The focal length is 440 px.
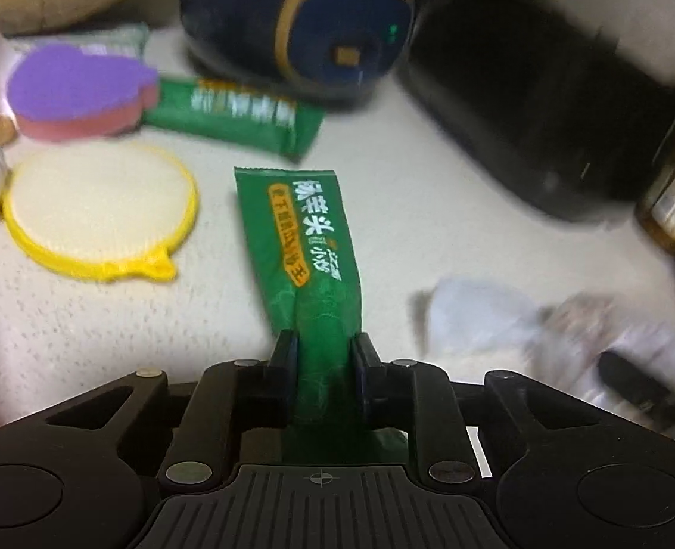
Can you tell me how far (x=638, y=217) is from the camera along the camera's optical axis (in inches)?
17.95

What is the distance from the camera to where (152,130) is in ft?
0.948

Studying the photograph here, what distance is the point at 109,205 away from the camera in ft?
0.679

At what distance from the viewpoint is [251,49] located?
0.301m

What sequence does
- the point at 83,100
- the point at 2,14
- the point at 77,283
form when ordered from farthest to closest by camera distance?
the point at 2,14 > the point at 83,100 > the point at 77,283

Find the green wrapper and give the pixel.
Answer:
(313, 260)

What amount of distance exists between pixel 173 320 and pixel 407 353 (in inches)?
4.60

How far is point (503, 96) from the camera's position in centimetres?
34.6

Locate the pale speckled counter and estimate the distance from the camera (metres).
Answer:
(408, 200), 0.325 metres

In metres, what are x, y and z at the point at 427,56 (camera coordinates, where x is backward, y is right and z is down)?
(-0.428, 0.098, -0.230)

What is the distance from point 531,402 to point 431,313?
6.38 inches

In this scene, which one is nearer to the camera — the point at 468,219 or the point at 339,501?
the point at 339,501

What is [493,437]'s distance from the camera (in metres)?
0.085

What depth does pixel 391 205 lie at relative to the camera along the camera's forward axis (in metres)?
0.313

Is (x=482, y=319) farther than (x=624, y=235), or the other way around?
(x=624, y=235)

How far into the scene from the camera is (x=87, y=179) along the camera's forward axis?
8.38 inches

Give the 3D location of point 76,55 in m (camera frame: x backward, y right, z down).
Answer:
(-0.239, -0.178, -0.146)

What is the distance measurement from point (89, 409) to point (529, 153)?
0.360 metres

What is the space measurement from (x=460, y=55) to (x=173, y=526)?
0.438 meters
